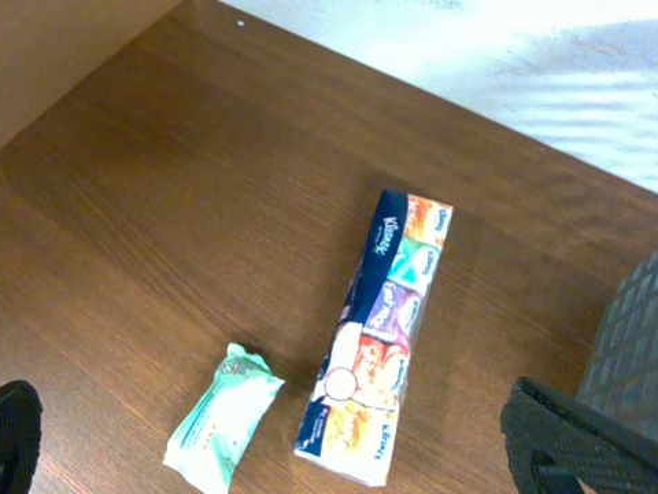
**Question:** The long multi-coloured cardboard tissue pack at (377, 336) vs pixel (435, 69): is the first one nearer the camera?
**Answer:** yes

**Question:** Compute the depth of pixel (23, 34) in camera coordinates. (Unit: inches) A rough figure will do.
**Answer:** Around 19 inches.

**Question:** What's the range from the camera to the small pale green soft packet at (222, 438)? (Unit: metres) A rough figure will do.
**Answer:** That's 0.37 metres.

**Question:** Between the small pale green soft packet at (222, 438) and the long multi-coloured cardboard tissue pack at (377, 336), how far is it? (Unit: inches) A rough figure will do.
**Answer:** Roughly 6 inches.

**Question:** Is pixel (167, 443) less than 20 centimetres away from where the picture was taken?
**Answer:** no

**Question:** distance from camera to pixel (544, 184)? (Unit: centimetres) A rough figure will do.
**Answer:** Close to 55 centimetres.

